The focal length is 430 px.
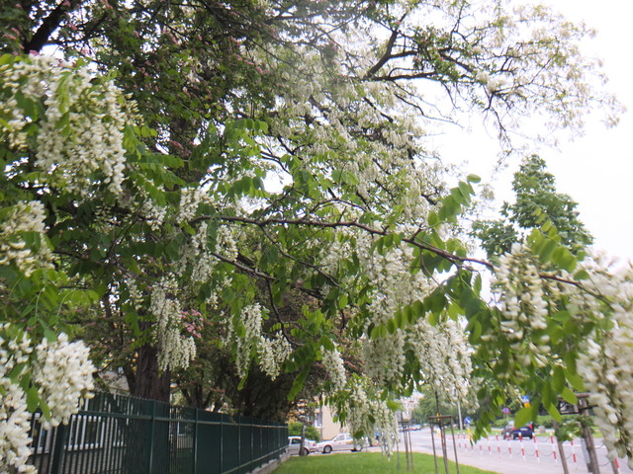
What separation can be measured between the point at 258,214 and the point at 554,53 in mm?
7999

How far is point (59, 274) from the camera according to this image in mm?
2488

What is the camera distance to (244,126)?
12.6 ft

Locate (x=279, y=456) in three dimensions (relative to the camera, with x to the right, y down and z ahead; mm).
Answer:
(-1924, 11415, 22391)

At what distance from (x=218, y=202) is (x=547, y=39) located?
8067 millimetres

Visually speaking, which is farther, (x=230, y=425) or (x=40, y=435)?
(x=230, y=425)

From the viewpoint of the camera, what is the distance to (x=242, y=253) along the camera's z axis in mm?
7133

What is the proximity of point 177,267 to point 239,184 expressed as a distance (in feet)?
3.62

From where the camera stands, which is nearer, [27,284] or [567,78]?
[27,284]

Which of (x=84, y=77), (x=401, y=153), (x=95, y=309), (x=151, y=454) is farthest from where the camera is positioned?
(x=95, y=309)

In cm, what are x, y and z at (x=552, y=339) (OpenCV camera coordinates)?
(91, 40, 167)

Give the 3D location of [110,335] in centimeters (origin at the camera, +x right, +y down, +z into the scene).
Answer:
(-546, 260, 1142)

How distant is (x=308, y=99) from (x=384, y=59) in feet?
9.01

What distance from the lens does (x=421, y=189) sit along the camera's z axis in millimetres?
9234

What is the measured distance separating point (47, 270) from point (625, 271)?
8.68 ft

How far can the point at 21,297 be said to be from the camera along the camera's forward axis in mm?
2236

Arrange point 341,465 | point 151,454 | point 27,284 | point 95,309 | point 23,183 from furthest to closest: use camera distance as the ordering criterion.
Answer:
point 341,465
point 95,309
point 151,454
point 23,183
point 27,284

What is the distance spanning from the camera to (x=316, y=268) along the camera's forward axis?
3.67 meters

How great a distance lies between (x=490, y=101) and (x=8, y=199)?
9073mm

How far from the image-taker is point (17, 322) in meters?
2.07

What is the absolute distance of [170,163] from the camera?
3473 millimetres

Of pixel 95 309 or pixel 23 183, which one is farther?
pixel 95 309

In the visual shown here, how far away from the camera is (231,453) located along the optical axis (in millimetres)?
10336
